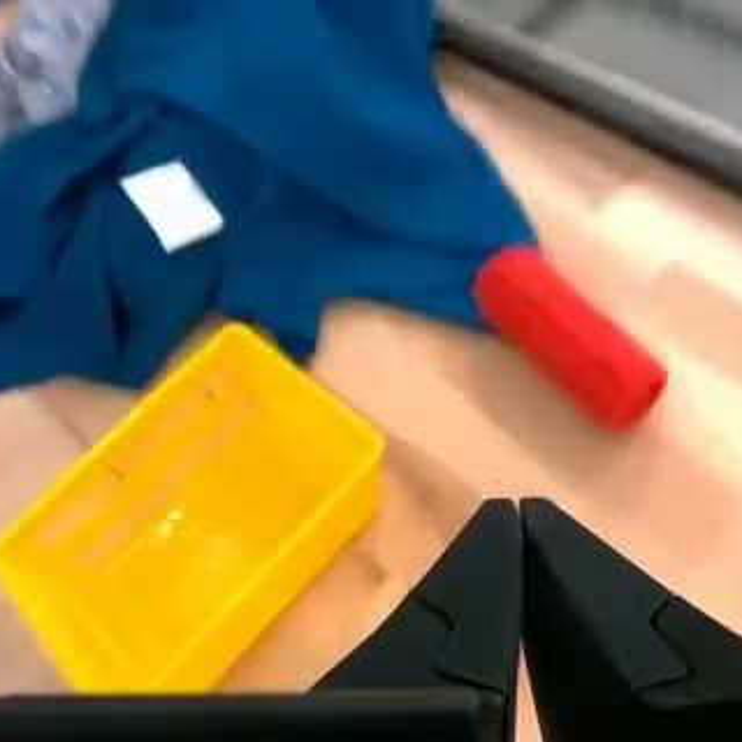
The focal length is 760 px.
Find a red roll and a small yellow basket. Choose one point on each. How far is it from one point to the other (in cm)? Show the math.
Red roll: pixel (543, 316), depth ≈ 36.3 cm
Small yellow basket: pixel (198, 518), depth ≈ 38.7 cm
Difference in the image plane ≈ 20.1 cm
Depth difference = 38.7 - 36.3 = 2.4 cm
Straight-line distance = √(difference in the image plane² + depth difference²) = √(20.1² + 2.4²) = 20.2 cm
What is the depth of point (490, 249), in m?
0.42
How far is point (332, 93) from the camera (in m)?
0.43
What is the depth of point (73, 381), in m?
0.45
